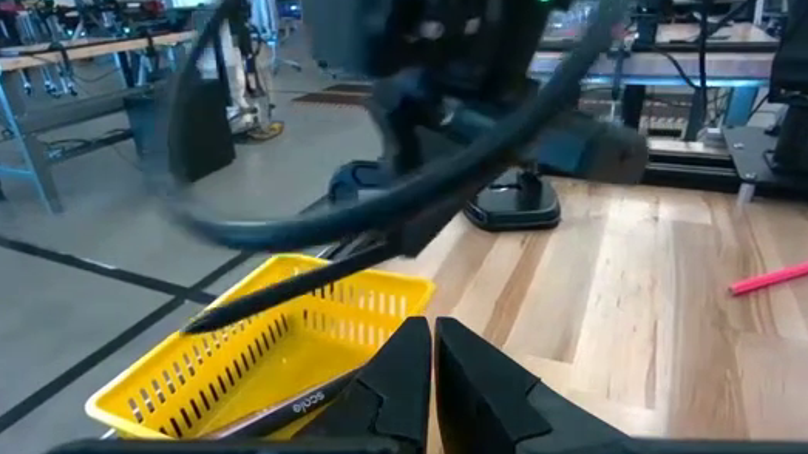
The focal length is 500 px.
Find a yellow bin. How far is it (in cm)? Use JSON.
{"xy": [209, 377], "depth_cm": 27.6}
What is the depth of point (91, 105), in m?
3.07
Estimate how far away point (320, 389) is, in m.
0.28
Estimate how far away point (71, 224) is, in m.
2.70
